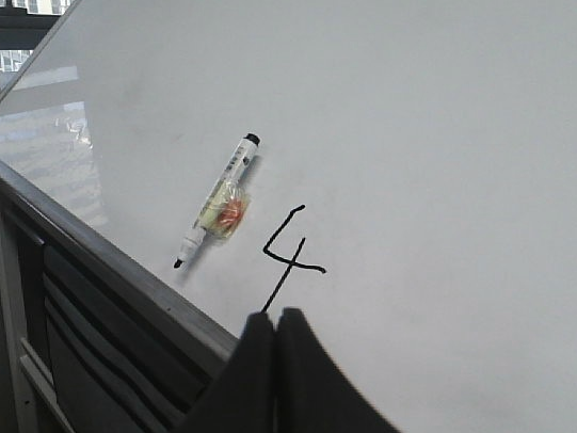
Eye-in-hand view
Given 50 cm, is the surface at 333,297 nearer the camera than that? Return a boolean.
True
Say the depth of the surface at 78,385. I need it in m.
Around 0.678 m
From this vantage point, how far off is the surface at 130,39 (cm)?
Around 69.7 cm
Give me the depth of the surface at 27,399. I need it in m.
Around 0.969 m
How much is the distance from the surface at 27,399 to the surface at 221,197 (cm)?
Around 76.3 cm
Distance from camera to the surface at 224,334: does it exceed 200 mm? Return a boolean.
True
